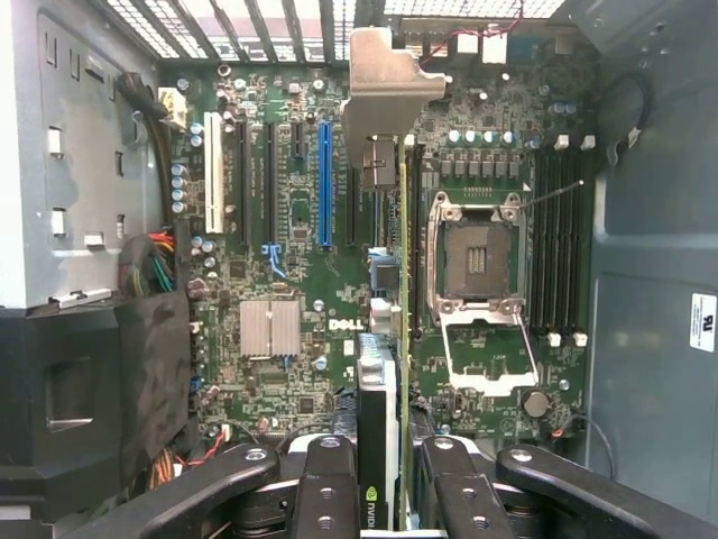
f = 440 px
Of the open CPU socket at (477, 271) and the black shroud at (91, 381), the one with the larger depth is the open CPU socket.
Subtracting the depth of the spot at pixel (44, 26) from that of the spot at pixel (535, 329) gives 13.9 centimeters.
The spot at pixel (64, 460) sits 20.4 centimeters from the camera.
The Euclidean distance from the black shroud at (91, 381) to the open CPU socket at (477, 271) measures 26.1 centimeters.
